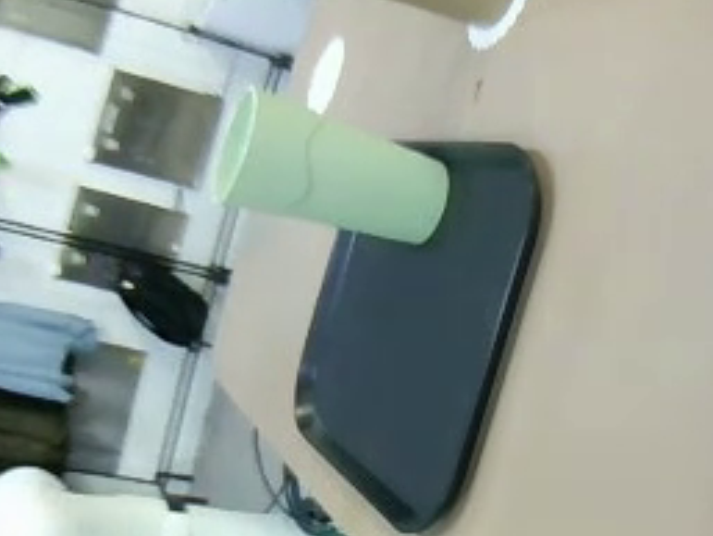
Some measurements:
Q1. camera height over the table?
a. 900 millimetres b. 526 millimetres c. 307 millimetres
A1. c

